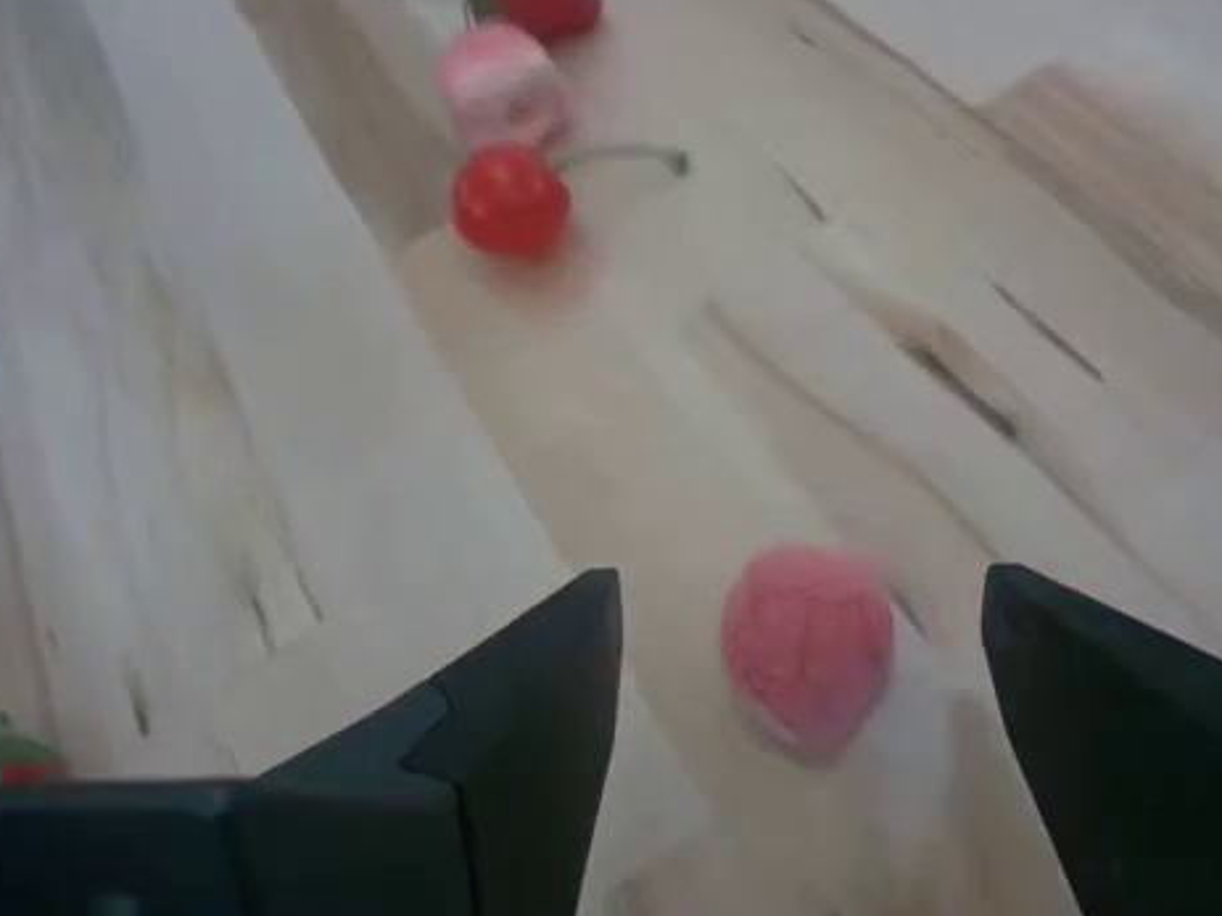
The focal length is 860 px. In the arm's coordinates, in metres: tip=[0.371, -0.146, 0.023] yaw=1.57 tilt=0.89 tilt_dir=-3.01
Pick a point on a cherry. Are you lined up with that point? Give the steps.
Cherry: pixel (513, 199)
Going straight down, the gripper lands at: (817, 638)
Error right in the picture ≈ -0.060 m
Error up in the picture ≈ 0.098 m
Picture right, in the arm's axes = (cos(yaw), sin(yaw)) = (cos(1.57), sin(1.57)) = (0.001, 1.000)
Picture up, in the arm's axes = (-sin(yaw), cos(yaw)) = (-1.000, 0.001)
Move = error right * picture right + error up * picture up = -0.060 * (0.001, 1.000) + 0.098 * (-1.000, 0.001) = (-0.098, -0.060) m
New position = tip + move = (0.371, -0.146) + (-0.098, -0.060) = (0.273, -0.206) m
Length of the move = sqrt((-0.098)^2 + (-0.060)^2) = 0.115 m
Lined up (within 0.02 m)? 0.115 >= 0.02, so no
